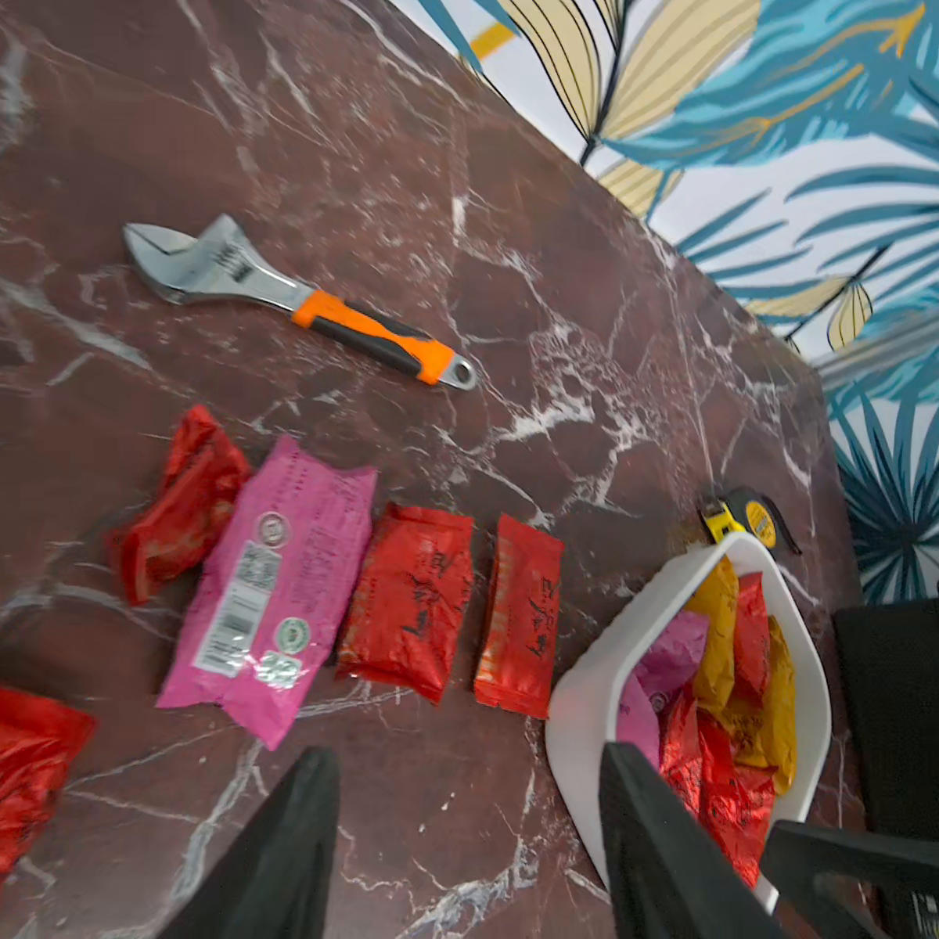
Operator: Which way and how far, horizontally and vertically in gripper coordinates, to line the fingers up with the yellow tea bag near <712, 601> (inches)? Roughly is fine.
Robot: right 7 and down 6
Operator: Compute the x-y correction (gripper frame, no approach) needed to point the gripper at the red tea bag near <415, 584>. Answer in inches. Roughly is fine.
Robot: left 1 and down 3
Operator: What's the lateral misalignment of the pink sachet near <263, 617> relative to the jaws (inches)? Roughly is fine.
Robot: left 3
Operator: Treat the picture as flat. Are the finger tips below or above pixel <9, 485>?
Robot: Below.
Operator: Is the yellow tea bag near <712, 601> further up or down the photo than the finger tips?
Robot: Up.
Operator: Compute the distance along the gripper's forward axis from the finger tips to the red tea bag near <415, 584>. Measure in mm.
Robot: 148
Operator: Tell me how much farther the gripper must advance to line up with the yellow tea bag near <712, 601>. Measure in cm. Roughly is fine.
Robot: 23
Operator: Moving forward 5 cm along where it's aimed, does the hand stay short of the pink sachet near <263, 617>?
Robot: Yes.
